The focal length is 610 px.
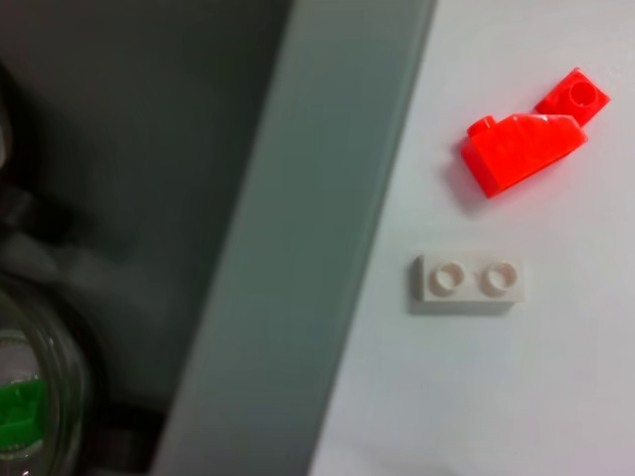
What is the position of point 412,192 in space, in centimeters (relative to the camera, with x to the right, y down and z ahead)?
(3.2, -1.5, 20.7)

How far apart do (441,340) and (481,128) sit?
0.070 metres

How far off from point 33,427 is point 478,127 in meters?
0.160

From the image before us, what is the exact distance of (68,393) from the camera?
15.1 centimetres

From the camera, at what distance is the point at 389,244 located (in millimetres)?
205

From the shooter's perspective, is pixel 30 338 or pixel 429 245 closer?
pixel 30 338

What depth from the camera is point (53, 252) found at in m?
0.202

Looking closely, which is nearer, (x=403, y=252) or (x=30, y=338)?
(x=30, y=338)

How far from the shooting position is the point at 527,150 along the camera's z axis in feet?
0.638

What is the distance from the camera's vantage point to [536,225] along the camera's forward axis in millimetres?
205

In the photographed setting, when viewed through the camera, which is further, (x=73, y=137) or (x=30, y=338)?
(x=73, y=137)

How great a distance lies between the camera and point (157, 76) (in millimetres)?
210

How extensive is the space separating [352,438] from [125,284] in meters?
0.089

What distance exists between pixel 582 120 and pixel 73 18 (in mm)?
174

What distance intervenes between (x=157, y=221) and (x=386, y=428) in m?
0.100

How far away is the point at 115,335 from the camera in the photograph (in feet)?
0.649

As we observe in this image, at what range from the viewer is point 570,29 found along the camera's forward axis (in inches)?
8.41

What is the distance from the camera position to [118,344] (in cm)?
19.7

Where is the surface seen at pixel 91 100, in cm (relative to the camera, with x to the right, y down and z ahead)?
(-7.7, -4.7, 20.9)

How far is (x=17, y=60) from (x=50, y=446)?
0.135 meters

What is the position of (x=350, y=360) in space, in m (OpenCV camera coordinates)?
(0.011, 0.040, 0.200)
